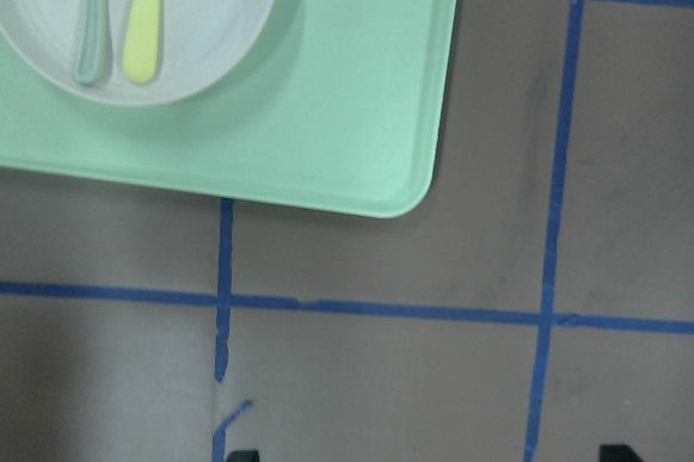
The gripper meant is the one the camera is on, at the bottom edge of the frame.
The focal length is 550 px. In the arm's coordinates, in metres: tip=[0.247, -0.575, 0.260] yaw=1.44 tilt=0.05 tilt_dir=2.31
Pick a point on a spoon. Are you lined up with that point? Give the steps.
Spoon: at (145, 25)
Spot straight below the gripper: (391, 315)
Gap right in the image ≈ -0.169 m
Gap up in the image ≈ 0.211 m
Image right, in the arm's axes = (cos(yaw), sin(yaw)) = (cos(1.44), sin(1.44)) = (0.130, 0.991)
Image up, in the arm's axes = (-sin(yaw), cos(yaw)) = (-0.991, 0.130)
Move = gap right · image right + gap up · image up = -0.169 · (0.130, 0.991) + 0.211 · (-0.991, 0.130) = (-0.231, -0.140) m
New position = tip + move = (0.247, -0.575) + (-0.231, -0.140) = (0.016, -0.715) m
Distance to move = √((-0.231)² + (-0.140)²) = 0.270 m
Lined up (within 0.02 m)? 0.270 ≥ 0.02, so no
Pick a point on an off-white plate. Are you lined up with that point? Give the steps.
Off-white plate: at (216, 13)
Spot straight below the gripper: (391, 315)
Gap right in the image ≈ -0.119 m
Gap up in the image ≈ 0.218 m
Image right, in the arm's axes = (cos(yaw), sin(yaw)) = (cos(1.44), sin(1.44)) = (0.130, 0.991)
Image up, in the arm's axes = (-sin(yaw), cos(yaw)) = (-0.991, 0.130)
Move = gap right · image right + gap up · image up = -0.119 · (0.130, 0.991) + 0.218 · (-0.991, 0.130) = (-0.232, -0.090) m
New position = tip + move = (0.247, -0.575) + (-0.232, -0.090) = (0.015, -0.665) m
Distance to move = √((-0.232)² + (-0.090)²) = 0.249 m
Lined up (within 0.02 m)? 0.249 ≥ 0.02, so no
